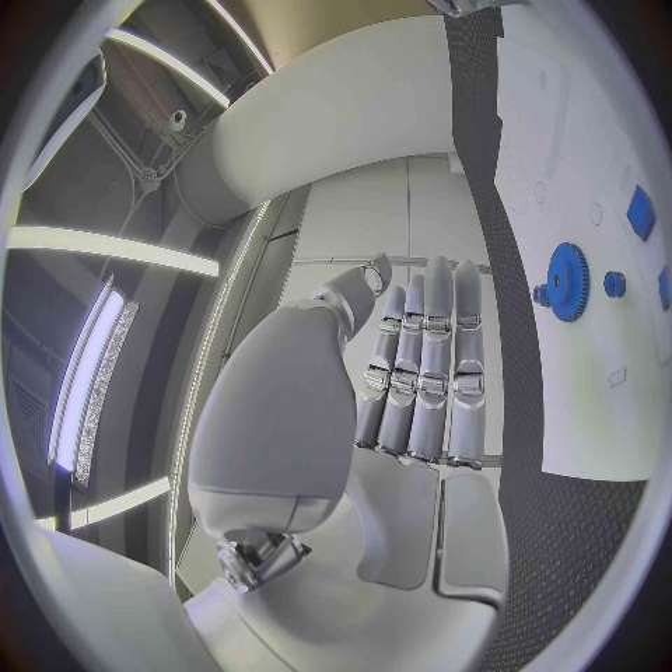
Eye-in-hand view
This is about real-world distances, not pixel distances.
Can you measure the spot at (413, 242) to the spot at (416, 235)?
Answer: Approximately 2.1 inches
Need depth of the spot at (461, 242) from the camera.
Answer: Approximately 39.7 inches
Which one is more distant from the lens: the spot at (339, 237) or the spot at (206, 240)?
Answer: The spot at (206, 240)
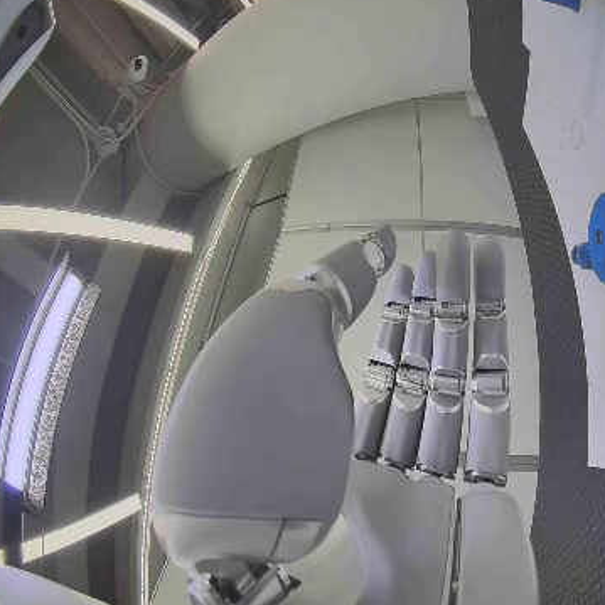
Can you measure the spot at (413, 162) to the spot at (491, 159)?
Answer: Approximately 18.5 inches
Need depth of the spot at (530, 230) from the camera.
Answer: Approximately 9.6 inches
Which one is more distant from the lens: the spot at (413, 162) or the spot at (233, 113)?
Answer: The spot at (233, 113)
